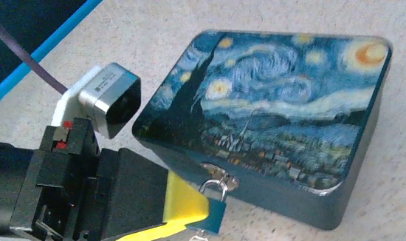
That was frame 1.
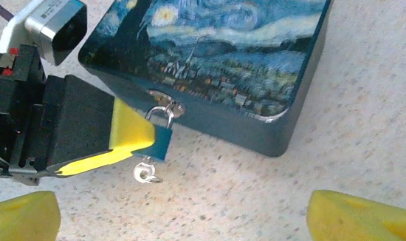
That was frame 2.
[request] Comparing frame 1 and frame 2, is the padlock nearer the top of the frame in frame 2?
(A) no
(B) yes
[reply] (B)
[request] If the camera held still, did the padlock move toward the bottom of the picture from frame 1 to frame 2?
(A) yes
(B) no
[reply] (B)
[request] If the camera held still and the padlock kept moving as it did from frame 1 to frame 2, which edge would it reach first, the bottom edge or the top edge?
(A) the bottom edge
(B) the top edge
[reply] (B)
